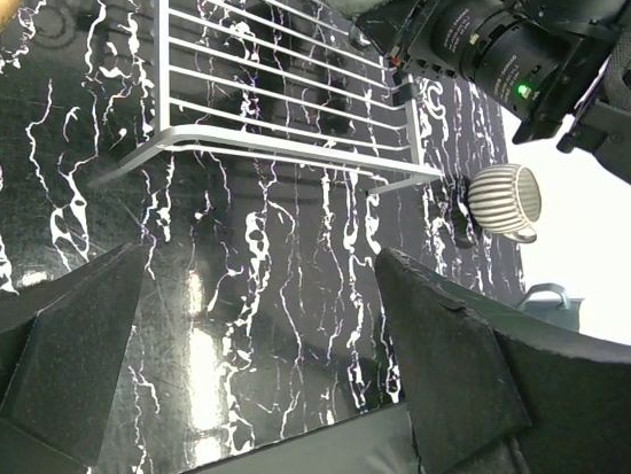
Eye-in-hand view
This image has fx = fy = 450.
Q: Moving the ribbed grey cup toward the grid: is that a move to the left or to the right in this view?
A: left
Q: Is the ribbed grey cup thinner than 9.8 inches in width? Write 1 for yes and 0 for no.
A: 1
Q: To reach the grid, which vertical direction in the picture must the ribbed grey cup travel?
A: up
